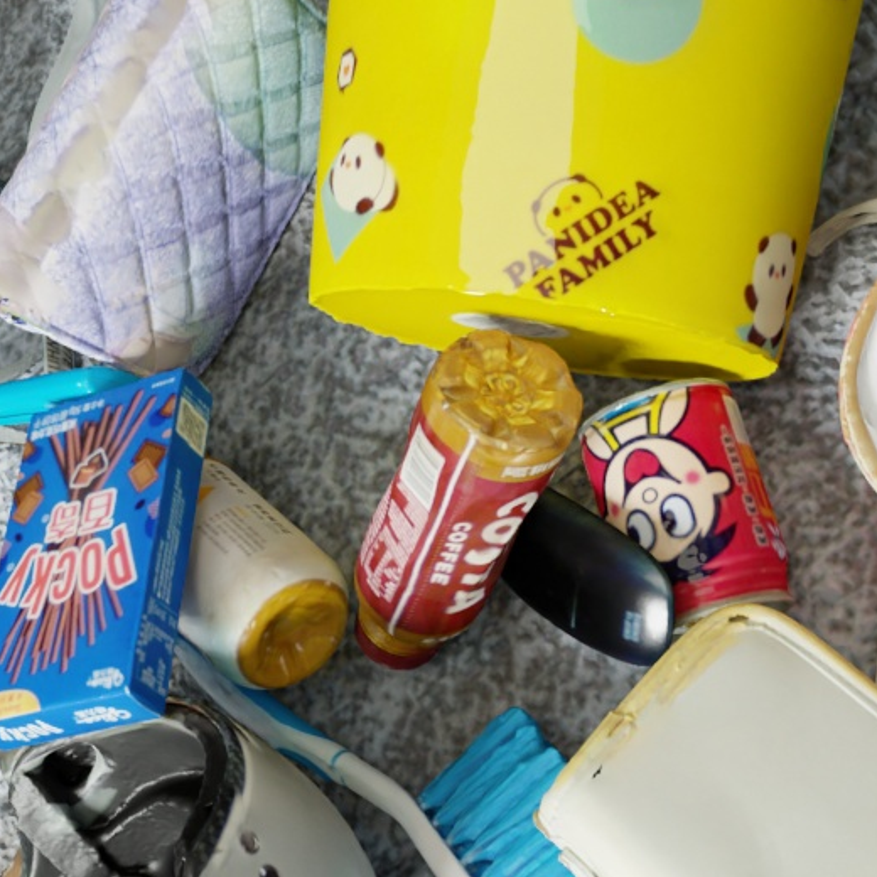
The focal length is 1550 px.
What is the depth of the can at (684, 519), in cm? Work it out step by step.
Edges: (647, 389), (721, 606)
Physical size: about 9.2 cm
Size in pixels = sqrt((721 - 647)^2 + (606 - 389)^2) = 229 px
Depth = focal length * physical size / size in pixels = 1550 * 9.2 / 229 = 62.3 cm
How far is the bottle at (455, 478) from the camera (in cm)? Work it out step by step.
Edges: (528, 339), (395, 669)
Physical size: about 14.2 cm
Size in pixels = sqrt((528 - 395)^2 + (669 - 339)^2) = 356 px
Depth = focal length * physical size / size in pixels = 1550 * 14.2 / 356 = 61.8 cm
